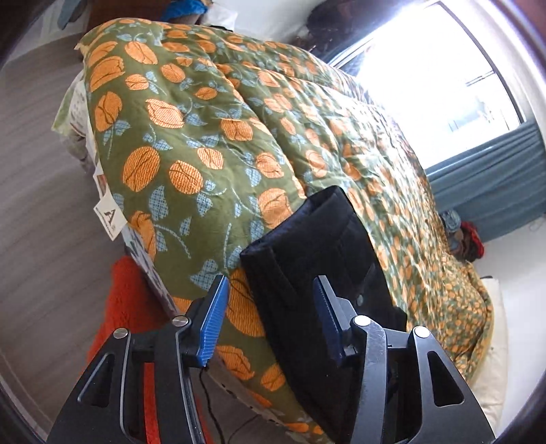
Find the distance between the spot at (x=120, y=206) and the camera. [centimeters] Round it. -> 14 centimeters.
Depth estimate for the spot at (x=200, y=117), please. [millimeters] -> 197 millimeters.
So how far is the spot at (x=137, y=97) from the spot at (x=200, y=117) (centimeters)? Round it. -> 8 centimeters.
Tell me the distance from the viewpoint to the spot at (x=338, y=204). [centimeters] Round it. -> 20 centimeters.
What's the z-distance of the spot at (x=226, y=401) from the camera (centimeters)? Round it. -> 51 centimeters.
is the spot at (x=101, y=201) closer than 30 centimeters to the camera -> Yep.
